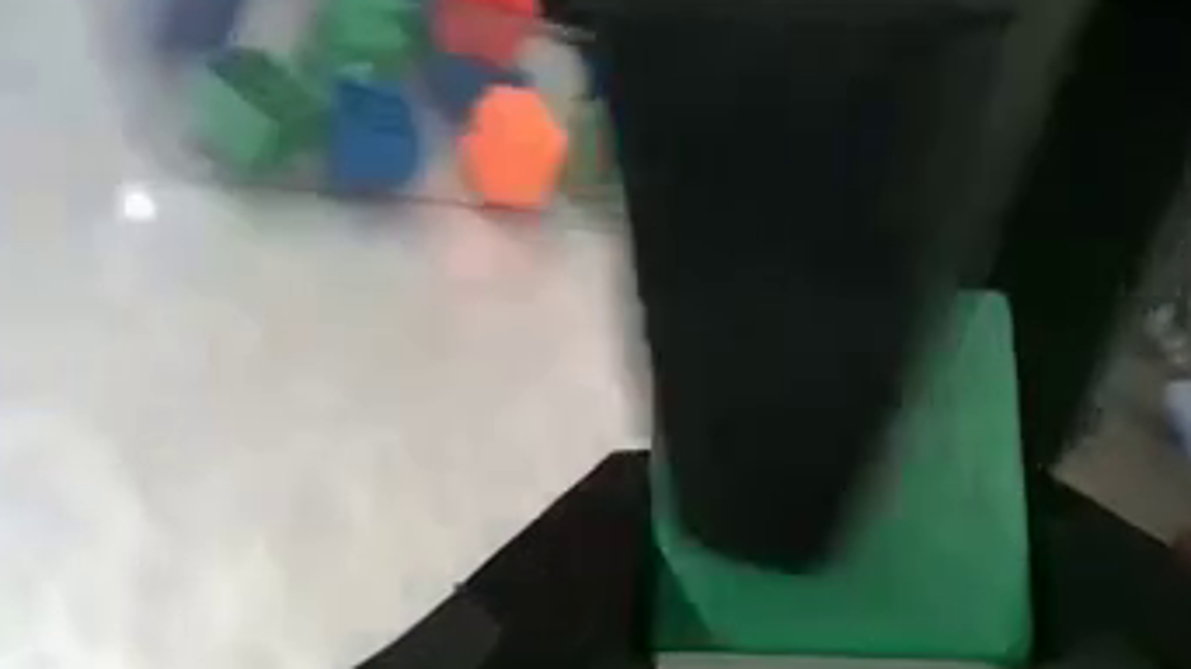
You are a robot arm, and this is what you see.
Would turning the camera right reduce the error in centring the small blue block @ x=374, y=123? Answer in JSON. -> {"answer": "no"}
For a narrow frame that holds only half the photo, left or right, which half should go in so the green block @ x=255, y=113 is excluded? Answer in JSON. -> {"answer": "right"}
